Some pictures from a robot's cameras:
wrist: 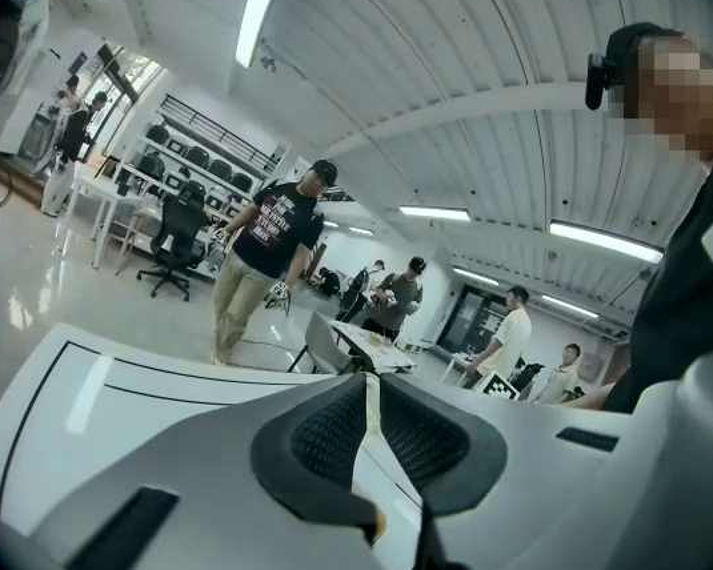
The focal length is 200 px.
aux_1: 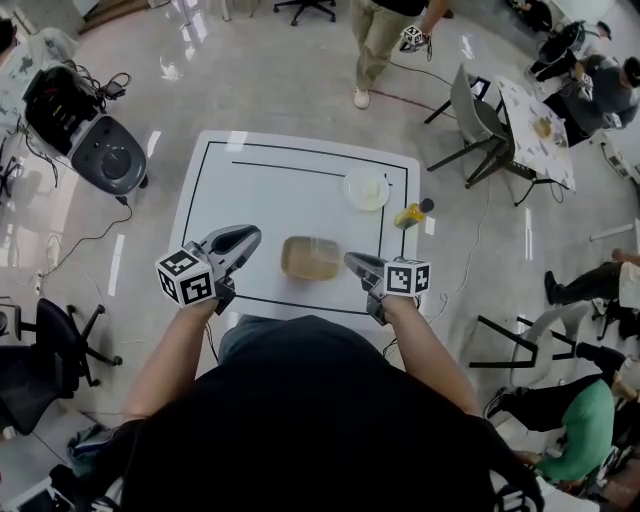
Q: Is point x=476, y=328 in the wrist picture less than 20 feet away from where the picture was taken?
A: yes
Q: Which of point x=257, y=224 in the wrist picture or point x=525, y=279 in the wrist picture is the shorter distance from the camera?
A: point x=257, y=224 in the wrist picture
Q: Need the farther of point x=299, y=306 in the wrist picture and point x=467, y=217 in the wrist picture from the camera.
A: point x=299, y=306 in the wrist picture
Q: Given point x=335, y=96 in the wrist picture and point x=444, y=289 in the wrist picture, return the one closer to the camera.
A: point x=335, y=96 in the wrist picture
